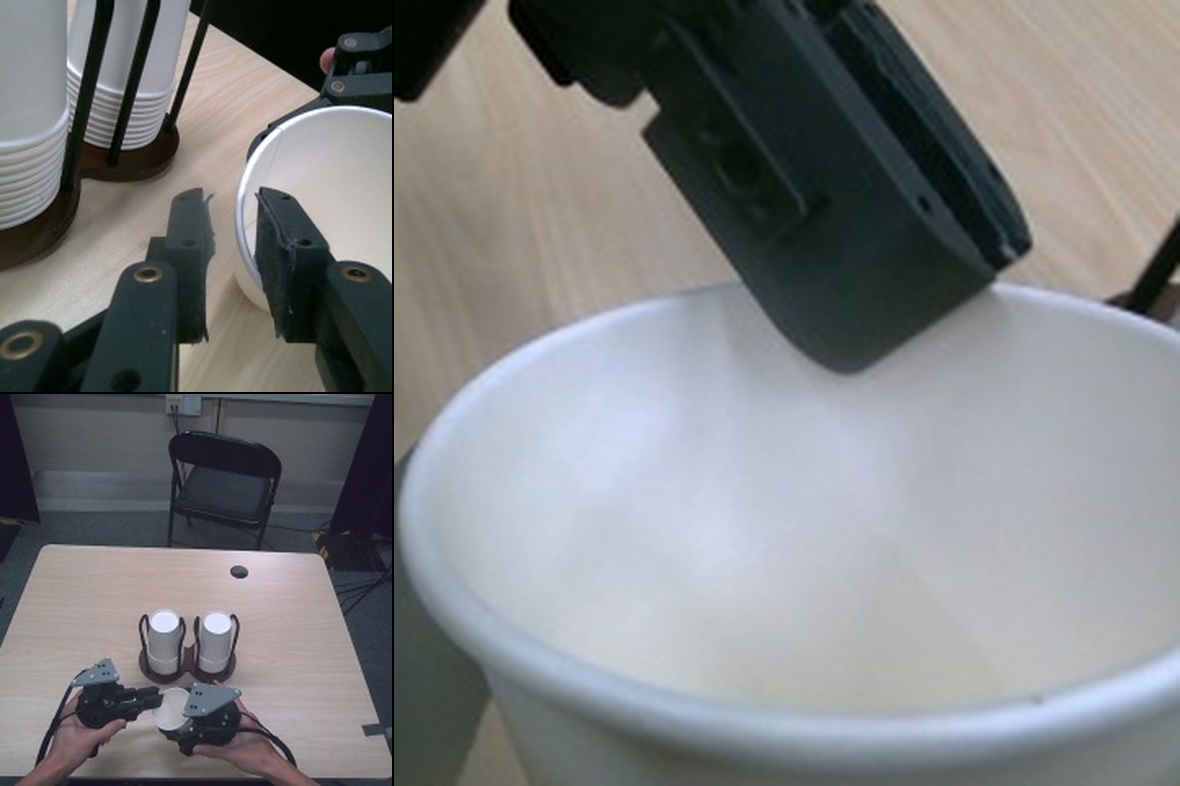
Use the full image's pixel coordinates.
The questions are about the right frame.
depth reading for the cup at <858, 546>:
11.1 centimeters
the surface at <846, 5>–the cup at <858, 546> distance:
7.9 centimeters
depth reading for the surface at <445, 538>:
7.1 centimeters
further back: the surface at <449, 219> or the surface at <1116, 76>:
the surface at <1116, 76>
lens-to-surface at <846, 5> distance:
13.3 centimeters
